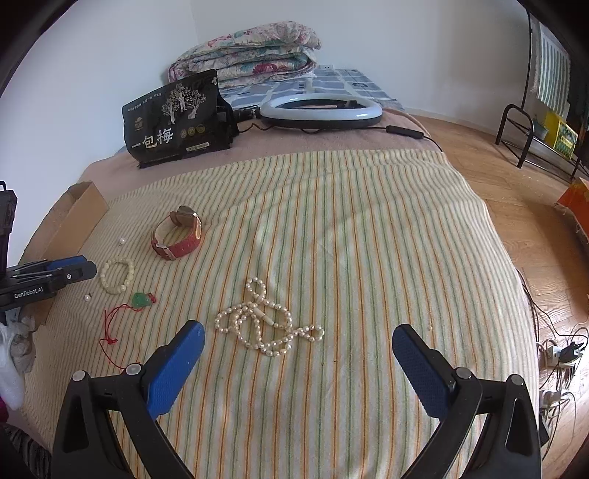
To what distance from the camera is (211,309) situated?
0.553ft

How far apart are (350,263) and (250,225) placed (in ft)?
0.337

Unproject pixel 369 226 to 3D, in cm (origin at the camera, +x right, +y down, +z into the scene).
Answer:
(6.8, -2.8, 20.1)

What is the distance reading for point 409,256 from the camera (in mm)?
177

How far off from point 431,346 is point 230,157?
1.163 feet

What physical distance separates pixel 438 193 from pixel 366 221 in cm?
10.5

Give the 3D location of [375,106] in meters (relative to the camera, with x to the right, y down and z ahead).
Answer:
(0.153, -0.291, 0.350)

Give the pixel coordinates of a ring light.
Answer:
(320,110)

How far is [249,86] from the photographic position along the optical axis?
795 mm

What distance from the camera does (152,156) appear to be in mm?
349

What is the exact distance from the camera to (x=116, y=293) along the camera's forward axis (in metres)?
0.185

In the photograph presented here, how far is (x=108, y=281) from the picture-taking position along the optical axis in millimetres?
198

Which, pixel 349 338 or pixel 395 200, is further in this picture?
pixel 395 200

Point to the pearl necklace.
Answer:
(263, 324)

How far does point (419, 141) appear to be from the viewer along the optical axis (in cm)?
31.1

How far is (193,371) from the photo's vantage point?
5.53 inches

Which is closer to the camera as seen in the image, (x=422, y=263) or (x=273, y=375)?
(x=273, y=375)

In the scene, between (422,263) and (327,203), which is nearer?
(422,263)

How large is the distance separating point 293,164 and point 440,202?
0.187 metres
